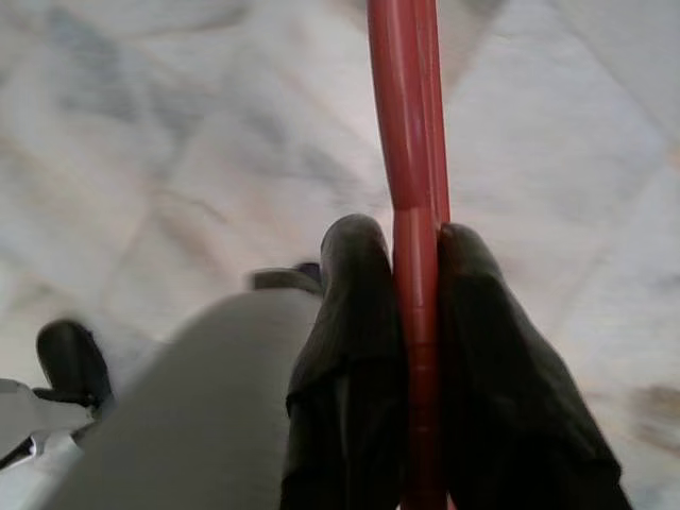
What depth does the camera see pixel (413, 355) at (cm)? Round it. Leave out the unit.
7

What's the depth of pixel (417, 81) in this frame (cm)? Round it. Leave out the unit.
7

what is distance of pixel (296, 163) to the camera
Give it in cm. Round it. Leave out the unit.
58

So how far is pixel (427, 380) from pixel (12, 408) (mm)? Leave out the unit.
571

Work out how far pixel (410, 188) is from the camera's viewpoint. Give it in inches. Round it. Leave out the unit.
3

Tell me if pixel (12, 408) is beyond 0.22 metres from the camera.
yes

